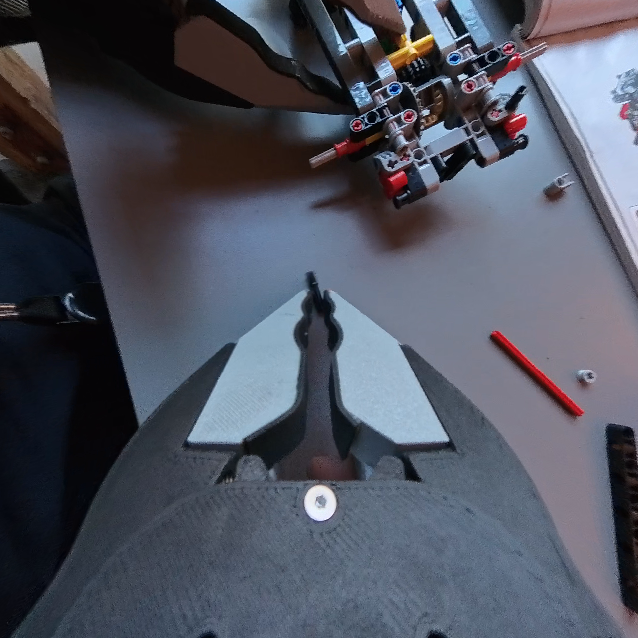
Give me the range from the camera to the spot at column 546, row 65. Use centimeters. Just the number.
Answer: 18.9
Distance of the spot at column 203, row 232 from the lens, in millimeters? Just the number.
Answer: 158
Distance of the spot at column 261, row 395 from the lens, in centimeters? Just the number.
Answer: 7.6
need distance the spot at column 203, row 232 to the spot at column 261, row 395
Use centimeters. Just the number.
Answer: 12.1
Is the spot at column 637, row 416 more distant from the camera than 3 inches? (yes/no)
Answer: Yes
